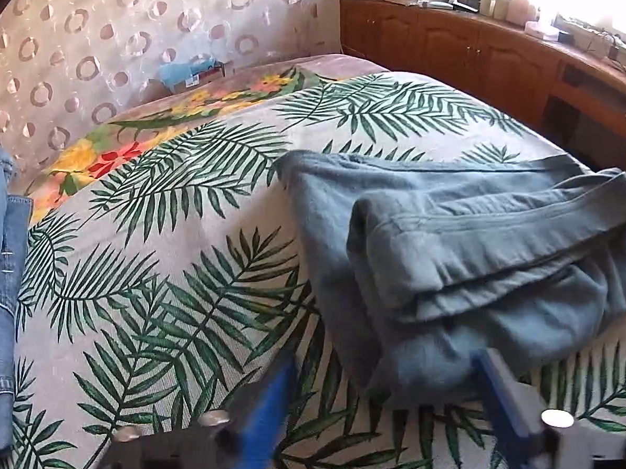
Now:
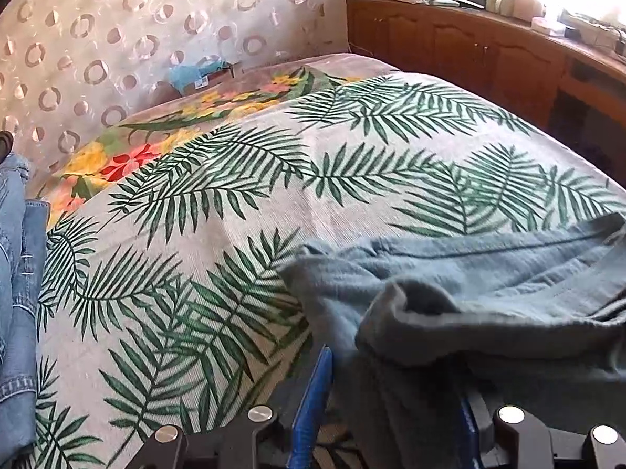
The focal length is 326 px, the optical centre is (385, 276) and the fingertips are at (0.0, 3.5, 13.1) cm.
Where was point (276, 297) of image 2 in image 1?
[253, 300]
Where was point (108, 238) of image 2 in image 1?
[88, 236]
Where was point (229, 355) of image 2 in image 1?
[203, 361]
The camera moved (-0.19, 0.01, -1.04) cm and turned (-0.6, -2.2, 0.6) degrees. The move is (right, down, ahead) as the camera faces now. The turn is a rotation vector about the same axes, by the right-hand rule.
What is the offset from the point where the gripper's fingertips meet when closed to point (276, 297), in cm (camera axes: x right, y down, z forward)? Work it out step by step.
In image 1: (253, 300)
Lens distortion: small
Without the rotation = (253, 300) rotated by (0.6, 2.2, -0.6) degrees = (268, 298)
Parallax in x = 268 − 276 = -8 px, too small to triangulate
Depth ≈ 16.8 cm
Right of the camera ≈ -5.9 cm
Down from the camera ≈ 1.1 cm
From the fingertips = (right, down, depth) − fingertips = (-5.9, 1.1, 16.8) − (0.0, 3.5, 13.1) = (-5.9, -2.4, 3.7) cm
Between the fingers? no
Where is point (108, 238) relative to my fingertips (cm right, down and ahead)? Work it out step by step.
In image 1: (88, 236)
Lens distortion: too large to triangulate
Depth ≈ 19.4 cm
Right of the camera ≈ -22.7 cm
Down from the camera ≈ -3.1 cm
From the fingertips = (right, down, depth) − fingertips = (-22.7, -3.1, 19.4) − (0.0, 3.5, 13.1) = (-22.7, -6.6, 6.3) cm
Between the fingers? no
